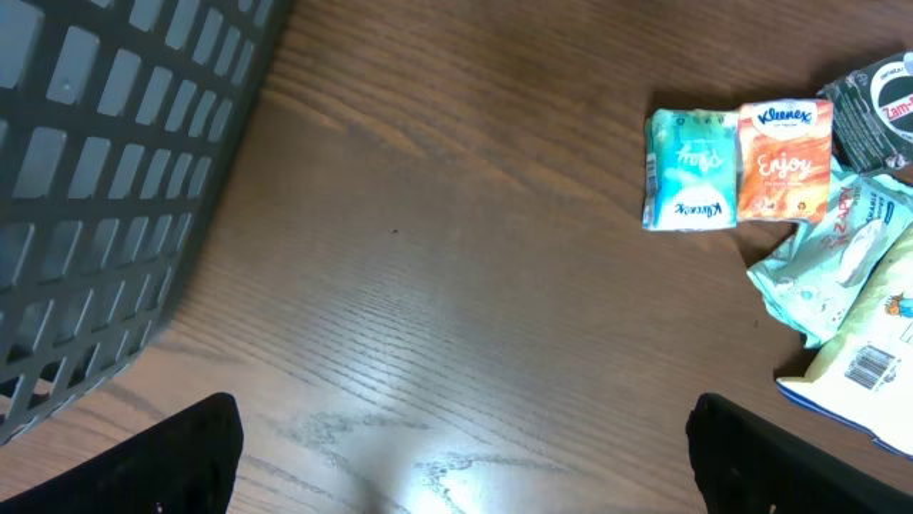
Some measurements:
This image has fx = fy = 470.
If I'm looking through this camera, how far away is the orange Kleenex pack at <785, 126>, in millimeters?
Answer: I'd say 279 mm.
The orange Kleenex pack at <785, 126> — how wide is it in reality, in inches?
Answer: 1.9 in wide.
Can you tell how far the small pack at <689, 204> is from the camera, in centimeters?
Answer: 28.7 cm or so.
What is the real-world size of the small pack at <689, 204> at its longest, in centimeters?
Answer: close to 7.3 cm
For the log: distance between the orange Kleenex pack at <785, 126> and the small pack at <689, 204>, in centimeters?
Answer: I get 7.3 cm.
